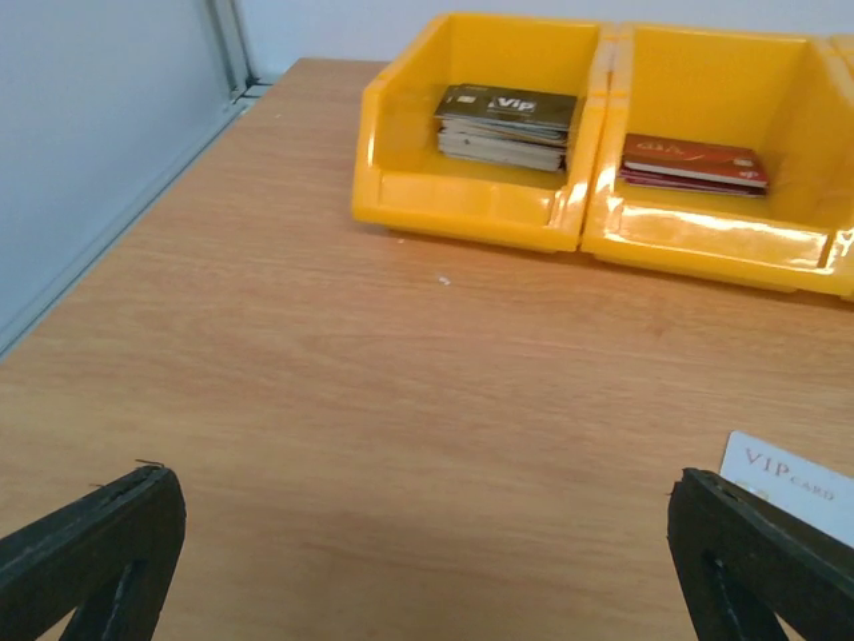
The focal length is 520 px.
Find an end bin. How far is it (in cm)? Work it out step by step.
Position in the image: (410, 187)
Endpoints: (362, 113), (598, 140)
Size in the image = sqrt((598 - 362)^2 + (140 - 113)^2) = 238 px
Real size: about 12.0 cm
Distance from the camera = focal length * real size / size in the image = 520 * 12.0 / 238 = 26.2 cm
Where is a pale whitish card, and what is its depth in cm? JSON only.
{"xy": [817, 494], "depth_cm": 19.3}
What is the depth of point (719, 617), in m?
0.080
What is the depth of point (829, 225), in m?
0.241
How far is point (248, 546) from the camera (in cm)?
18.4
